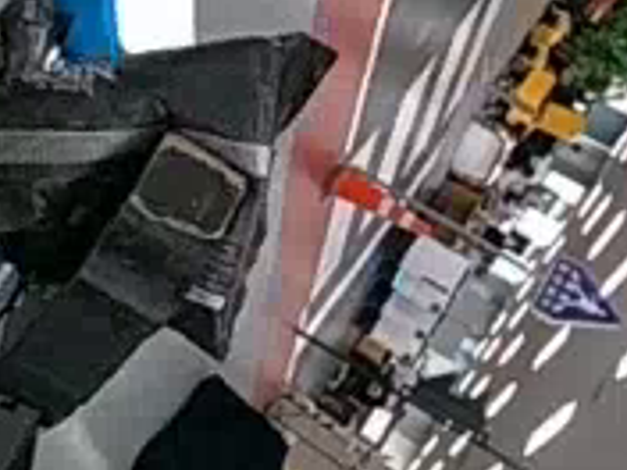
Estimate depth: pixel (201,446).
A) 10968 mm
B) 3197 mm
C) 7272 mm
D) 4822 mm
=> D) 4822 mm
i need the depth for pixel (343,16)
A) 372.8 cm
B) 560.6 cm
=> A) 372.8 cm
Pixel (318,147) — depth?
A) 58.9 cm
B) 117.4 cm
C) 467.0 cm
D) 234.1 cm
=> C) 467.0 cm
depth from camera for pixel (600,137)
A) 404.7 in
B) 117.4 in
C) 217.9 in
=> A) 404.7 in
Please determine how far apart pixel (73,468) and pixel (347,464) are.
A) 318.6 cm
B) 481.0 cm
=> B) 481.0 cm
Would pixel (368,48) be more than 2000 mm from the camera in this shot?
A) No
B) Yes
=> B) Yes
